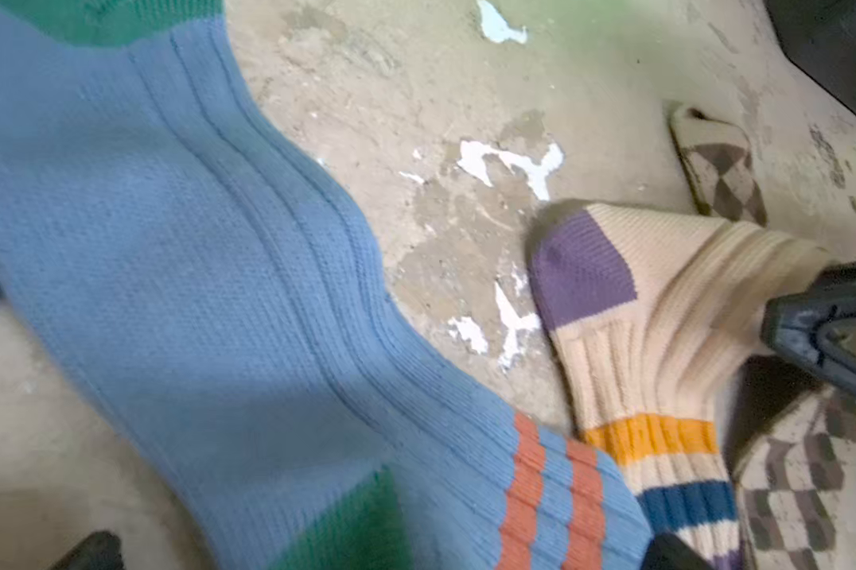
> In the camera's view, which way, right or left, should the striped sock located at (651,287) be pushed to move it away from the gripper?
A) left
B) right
B
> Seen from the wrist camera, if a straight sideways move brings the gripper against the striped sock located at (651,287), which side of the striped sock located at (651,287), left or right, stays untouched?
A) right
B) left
A
